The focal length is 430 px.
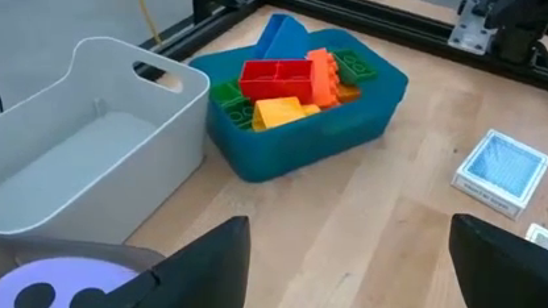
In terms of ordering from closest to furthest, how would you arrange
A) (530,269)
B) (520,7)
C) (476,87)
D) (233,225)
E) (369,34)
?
(530,269), (233,225), (520,7), (476,87), (369,34)

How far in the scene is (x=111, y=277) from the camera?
221 mm

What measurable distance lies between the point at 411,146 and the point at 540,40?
0.275 m

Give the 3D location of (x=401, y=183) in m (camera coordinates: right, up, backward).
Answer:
(0.120, -0.028, -0.394)

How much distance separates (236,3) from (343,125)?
30.6 cm

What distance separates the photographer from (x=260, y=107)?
360 mm

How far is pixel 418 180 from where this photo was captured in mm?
396

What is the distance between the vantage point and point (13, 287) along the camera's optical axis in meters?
0.214

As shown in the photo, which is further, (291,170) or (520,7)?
(291,170)

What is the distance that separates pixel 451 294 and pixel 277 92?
21.5 centimetres

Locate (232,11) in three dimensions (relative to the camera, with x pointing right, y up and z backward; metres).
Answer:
(-0.057, 0.199, -0.600)

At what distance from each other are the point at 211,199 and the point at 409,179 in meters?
0.184

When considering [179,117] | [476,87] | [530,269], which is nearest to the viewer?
[530,269]

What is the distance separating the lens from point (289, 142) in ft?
1.176

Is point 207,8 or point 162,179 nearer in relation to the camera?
point 162,179

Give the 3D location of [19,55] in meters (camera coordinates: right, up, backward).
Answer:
(-1.224, 0.474, -2.146)

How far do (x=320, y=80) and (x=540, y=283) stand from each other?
345 millimetres

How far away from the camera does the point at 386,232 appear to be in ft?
1.152

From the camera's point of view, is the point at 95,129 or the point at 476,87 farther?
the point at 476,87

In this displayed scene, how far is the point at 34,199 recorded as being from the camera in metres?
0.358

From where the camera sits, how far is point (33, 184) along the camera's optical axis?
36.8 centimetres

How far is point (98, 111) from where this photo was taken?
0.429 metres

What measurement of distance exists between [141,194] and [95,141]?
0.116m
